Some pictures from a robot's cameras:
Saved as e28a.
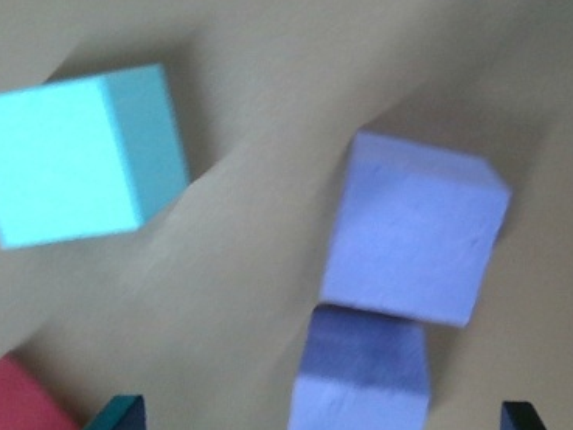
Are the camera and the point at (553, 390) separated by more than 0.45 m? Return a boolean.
False
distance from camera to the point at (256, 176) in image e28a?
0.296 m.
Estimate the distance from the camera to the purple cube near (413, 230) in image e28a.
0.231 m.
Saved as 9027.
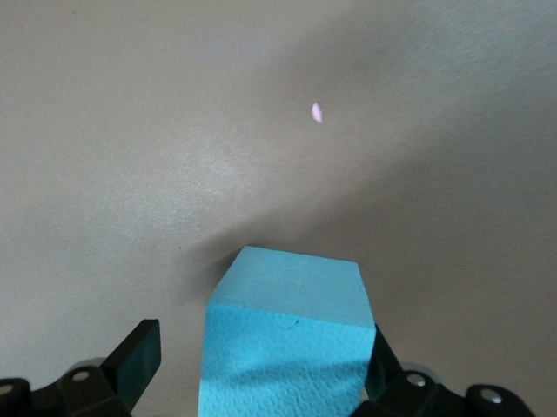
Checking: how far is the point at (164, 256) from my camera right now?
0.182 m.
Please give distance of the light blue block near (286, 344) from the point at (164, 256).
0.094 m.
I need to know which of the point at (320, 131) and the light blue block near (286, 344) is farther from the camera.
The point at (320, 131).
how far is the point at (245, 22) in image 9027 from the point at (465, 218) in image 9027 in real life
0.138 m.
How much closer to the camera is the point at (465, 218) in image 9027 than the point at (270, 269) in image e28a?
0.148 m.
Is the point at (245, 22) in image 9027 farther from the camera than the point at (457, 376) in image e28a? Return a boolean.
False
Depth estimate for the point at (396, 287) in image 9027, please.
0.174 m.
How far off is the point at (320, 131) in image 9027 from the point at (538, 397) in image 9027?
0.184 m.
